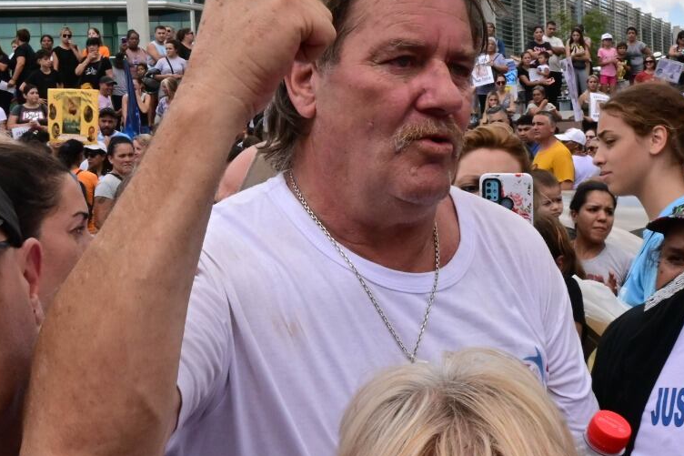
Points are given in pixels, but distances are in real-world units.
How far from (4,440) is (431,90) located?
3.28ft

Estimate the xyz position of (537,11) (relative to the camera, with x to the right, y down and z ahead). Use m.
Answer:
(11.52, -12.80, 58.62)

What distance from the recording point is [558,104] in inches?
870

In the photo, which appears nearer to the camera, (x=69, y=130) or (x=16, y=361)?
(x=16, y=361)

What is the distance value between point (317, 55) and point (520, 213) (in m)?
1.75

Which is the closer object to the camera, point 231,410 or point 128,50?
point 231,410

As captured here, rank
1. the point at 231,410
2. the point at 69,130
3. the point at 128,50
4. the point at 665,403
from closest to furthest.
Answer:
the point at 231,410, the point at 665,403, the point at 69,130, the point at 128,50

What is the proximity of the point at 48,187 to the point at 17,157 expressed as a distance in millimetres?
107

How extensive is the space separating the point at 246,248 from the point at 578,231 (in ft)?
14.4

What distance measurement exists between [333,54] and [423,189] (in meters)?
0.34

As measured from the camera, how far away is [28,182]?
2.47 m

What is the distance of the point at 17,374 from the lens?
4.82 ft

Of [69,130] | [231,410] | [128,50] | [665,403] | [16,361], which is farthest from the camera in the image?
[128,50]

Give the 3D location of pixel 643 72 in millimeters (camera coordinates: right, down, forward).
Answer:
(6722, -3474, 22186)

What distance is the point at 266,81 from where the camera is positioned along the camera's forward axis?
4.64 feet

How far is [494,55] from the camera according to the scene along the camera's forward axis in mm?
20580

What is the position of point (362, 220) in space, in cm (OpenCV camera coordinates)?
(4, -2, 200)

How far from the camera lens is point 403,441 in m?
1.58

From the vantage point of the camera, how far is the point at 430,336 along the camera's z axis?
1.99m

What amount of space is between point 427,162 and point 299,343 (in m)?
0.43

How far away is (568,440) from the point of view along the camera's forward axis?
167 cm

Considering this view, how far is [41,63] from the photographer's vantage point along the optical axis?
2038 centimetres

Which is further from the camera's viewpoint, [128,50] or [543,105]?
[128,50]
